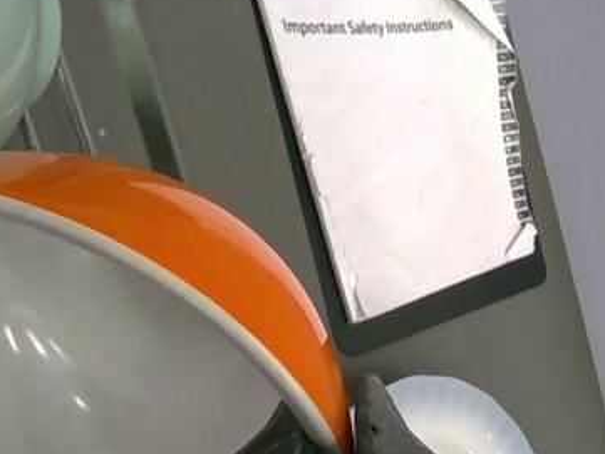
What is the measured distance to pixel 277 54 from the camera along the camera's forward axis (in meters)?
0.357

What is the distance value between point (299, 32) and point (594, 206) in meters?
0.301

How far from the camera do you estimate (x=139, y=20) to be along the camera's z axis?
316 millimetres

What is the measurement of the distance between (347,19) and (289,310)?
12.24 inches

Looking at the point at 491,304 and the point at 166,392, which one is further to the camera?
the point at 491,304

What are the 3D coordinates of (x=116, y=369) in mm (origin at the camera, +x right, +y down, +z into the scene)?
(-46, 35, 163)

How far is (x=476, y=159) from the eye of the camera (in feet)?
1.435

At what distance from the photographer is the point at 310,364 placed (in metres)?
0.109

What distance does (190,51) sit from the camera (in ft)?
1.079

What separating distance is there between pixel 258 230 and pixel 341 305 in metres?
0.062

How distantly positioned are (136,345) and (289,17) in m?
0.252

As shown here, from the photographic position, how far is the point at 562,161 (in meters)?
0.542

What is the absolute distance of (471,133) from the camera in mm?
437

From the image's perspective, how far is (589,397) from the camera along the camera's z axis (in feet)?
1.608

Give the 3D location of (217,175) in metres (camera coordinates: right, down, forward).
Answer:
(-0.040, -0.024, 0.323)

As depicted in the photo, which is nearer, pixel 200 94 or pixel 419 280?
pixel 200 94

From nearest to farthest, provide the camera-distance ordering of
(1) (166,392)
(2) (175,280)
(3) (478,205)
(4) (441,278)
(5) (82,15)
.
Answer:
(2) (175,280) → (1) (166,392) → (5) (82,15) → (4) (441,278) → (3) (478,205)

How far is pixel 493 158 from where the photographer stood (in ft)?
1.464

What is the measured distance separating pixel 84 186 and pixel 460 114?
0.361m

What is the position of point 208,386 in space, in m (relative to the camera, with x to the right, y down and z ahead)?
(-0.022, 0.038, 0.157)

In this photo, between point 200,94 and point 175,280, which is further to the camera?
point 200,94

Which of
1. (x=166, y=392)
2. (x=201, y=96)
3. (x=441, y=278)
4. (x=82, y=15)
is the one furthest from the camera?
(x=441, y=278)

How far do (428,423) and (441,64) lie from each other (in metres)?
0.230
